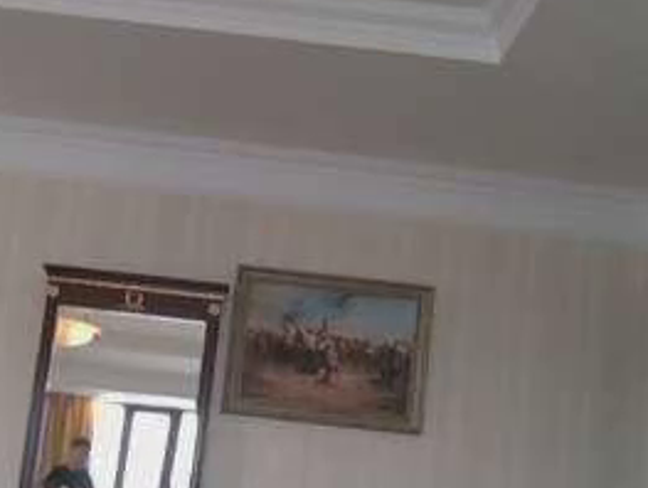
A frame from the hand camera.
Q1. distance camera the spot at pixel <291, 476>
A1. I'd say 3.801 meters.

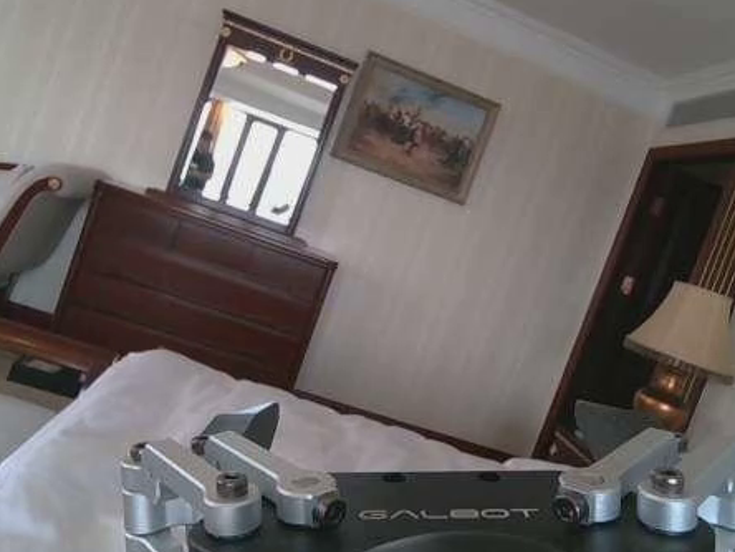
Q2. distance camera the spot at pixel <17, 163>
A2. I'd say 3.390 meters.

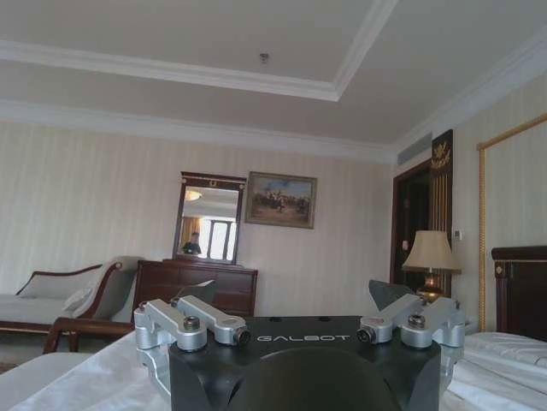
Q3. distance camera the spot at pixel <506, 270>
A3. I'd say 2.136 meters.

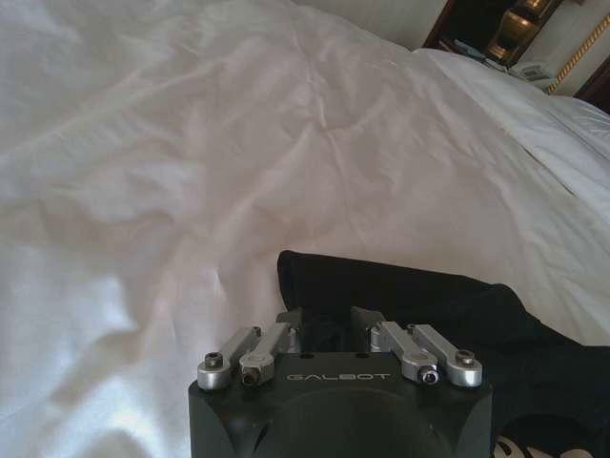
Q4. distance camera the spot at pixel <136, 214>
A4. I'd say 0.333 meters.

